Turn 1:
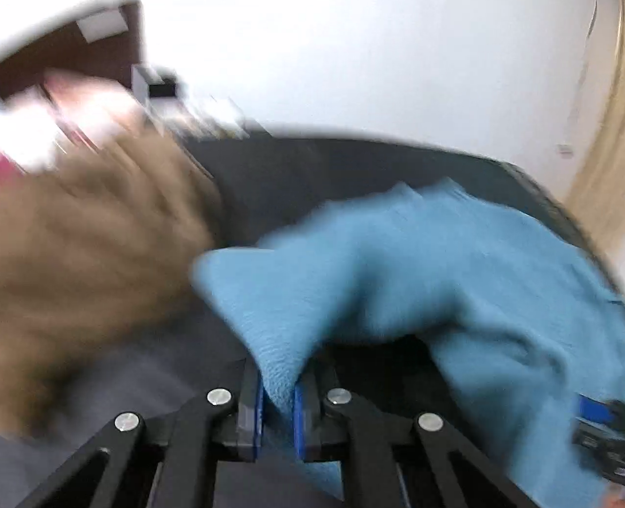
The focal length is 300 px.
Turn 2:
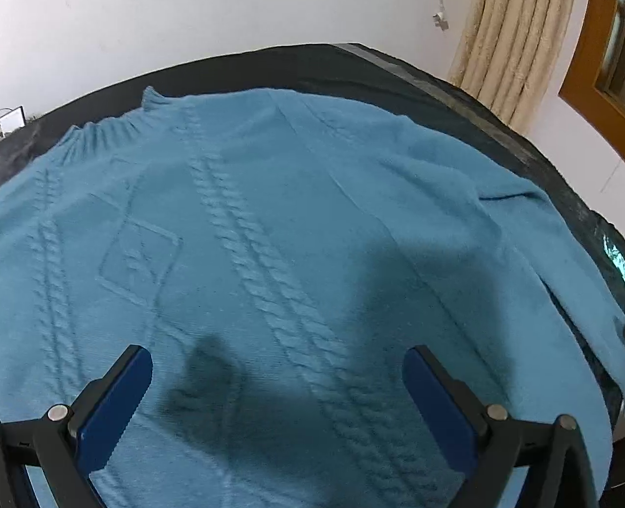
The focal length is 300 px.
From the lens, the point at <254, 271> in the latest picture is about 0.160 metres away.
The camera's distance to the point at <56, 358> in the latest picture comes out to 0.111 metres.
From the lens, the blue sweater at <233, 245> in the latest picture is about 0.168 metres away.
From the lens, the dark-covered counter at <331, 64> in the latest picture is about 0.395 metres away.
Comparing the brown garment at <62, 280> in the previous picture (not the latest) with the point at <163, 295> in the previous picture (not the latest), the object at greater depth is the point at <163, 295> in the previous picture (not the latest).
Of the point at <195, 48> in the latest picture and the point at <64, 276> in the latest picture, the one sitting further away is the point at <195, 48> in the latest picture.
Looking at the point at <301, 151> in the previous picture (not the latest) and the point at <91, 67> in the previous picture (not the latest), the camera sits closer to the point at <301, 151> in the previous picture (not the latest).
